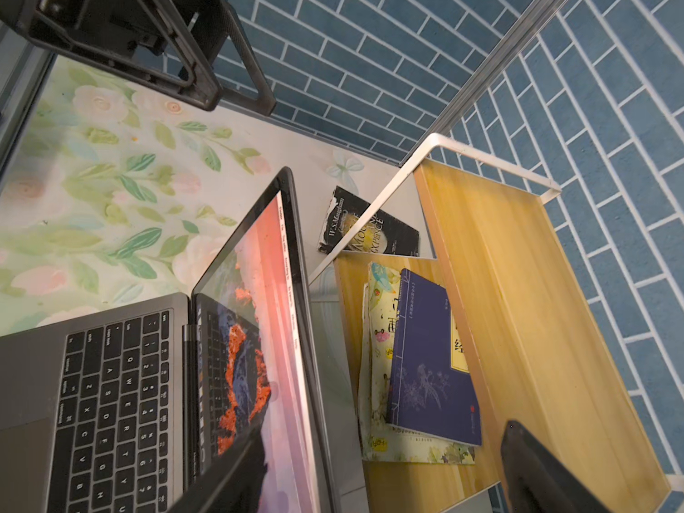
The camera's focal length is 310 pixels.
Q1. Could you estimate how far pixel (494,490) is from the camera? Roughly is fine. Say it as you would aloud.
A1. Fifty-two centimetres.

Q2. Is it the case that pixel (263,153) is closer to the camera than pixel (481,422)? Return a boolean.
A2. False

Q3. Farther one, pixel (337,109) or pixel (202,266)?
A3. Pixel (337,109).

